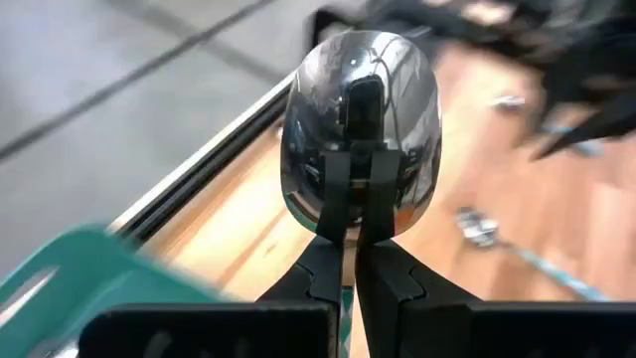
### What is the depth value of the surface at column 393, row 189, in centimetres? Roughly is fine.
8 centimetres.

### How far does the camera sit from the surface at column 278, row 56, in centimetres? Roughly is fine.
203 centimetres.

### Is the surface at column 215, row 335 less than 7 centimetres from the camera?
Yep.

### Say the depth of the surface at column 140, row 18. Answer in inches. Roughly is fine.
84 inches.

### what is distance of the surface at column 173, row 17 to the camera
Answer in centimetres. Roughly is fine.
218 centimetres.

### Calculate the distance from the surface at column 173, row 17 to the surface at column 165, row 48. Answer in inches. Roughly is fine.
14 inches.

